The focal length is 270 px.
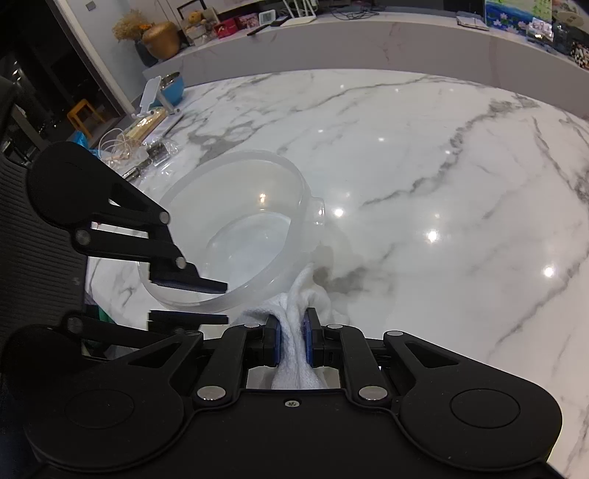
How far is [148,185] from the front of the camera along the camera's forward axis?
43.0 cm

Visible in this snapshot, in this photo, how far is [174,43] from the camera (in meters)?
1.669

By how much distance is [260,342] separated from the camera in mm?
100

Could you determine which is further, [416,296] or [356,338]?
[416,296]

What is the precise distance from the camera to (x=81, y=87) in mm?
1979

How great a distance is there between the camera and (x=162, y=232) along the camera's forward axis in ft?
0.483

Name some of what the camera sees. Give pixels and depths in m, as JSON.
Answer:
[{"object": "white cloth", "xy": [295, 354], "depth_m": 0.111}, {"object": "raised counter", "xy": [368, 41], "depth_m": 1.084}, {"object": "phone stand", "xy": [151, 100], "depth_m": 0.475}, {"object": "blue bowl", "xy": [173, 88], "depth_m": 0.578}]

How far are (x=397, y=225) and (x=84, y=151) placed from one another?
259 mm

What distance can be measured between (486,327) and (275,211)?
238mm

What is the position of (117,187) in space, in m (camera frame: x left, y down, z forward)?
(0.092, -0.031, 0.120)

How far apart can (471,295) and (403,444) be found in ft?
0.682

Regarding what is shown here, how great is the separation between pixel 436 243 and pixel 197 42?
7.417 ft

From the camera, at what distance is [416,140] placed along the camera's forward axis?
0.311 meters

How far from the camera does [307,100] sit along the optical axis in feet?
1.413

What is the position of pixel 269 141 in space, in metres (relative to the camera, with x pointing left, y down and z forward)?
(0.036, -0.158, 0.388)

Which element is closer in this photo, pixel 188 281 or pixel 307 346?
pixel 307 346

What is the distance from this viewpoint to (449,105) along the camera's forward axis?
1.096 feet

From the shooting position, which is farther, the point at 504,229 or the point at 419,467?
the point at 504,229
